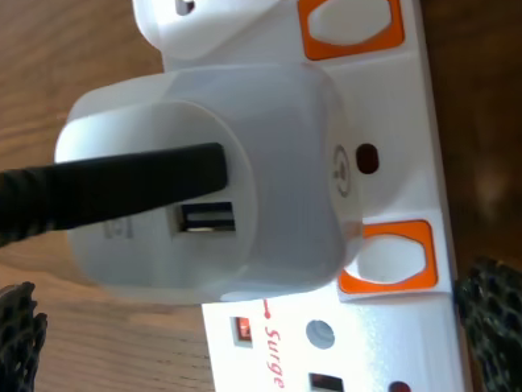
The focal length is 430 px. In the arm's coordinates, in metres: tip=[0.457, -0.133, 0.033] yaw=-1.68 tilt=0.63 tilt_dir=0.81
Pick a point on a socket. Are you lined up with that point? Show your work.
Socket: pixel (407, 141)
Going straight down, the gripper lands at: (262, 286)
Offset right in the image: about 0.032 m
Offset up in the image: about 0.038 m
Image right, in the arm's axes = (cos(yaw), sin(yaw)) = (cos(-1.68), sin(-1.68)) = (-0.109, -0.994)
Image up, in the arm's axes = (-sin(yaw), cos(yaw)) = (0.994, -0.109)
Move = offset right * image right + offset up * image up = 0.032 * (-0.109, -0.994) + 0.038 * (0.994, -0.109) = (0.034, -0.036) m
New position = tip + move = (0.457, -0.133) + (0.034, -0.036) = (0.491, -0.169) m
Distance to move = sqrt(0.034^2 + (-0.036)^2) = 0.050 m
Lined up (within 0.02 m)? 0.050 >= 0.02, so no
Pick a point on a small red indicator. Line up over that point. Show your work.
Small red indicator: pixel (239, 329)
Going straight down, the gripper lands at: (262, 286)
Offset right in the image: about -0.009 m
Offset up in the image: about -0.014 m
Image right, in the arm's axes = (cos(yaw), sin(yaw)) = (cos(-1.68), sin(-1.68)) = (-0.109, -0.994)
Image up, in the arm's axes = (-sin(yaw), cos(yaw)) = (0.994, -0.109)
Move = offset right * image right + offset up * image up = -0.009 * (-0.109, -0.994) + (-0.014) * (0.994, -0.109) = (-0.013, 0.010) m
New position = tip + move = (0.457, -0.133) + (-0.013, 0.010) = (0.444, -0.123) m
Distance to move = sqrt((-0.013)^2 + 0.010^2) = 0.016 m
Lined up before moving (within 0.02 m)? 0.016 < 0.02, so yes
